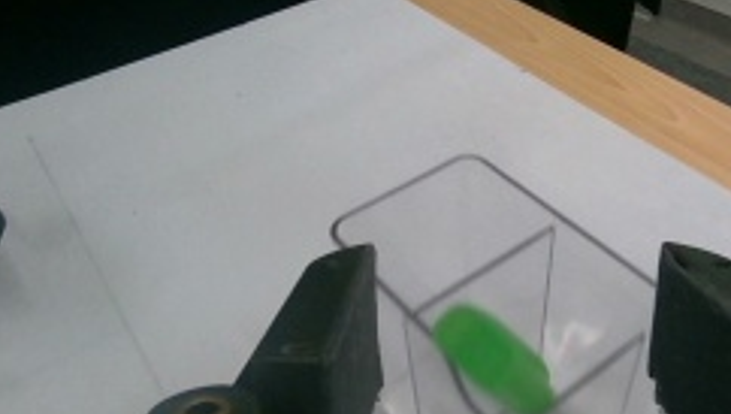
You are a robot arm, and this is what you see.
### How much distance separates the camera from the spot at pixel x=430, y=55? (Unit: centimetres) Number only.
48.6

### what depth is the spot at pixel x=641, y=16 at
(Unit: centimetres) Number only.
181.5

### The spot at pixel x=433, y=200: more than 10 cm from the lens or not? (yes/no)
Yes

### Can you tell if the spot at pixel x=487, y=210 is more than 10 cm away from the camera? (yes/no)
Yes

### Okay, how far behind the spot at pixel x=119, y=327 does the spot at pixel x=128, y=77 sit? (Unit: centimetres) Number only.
17.8

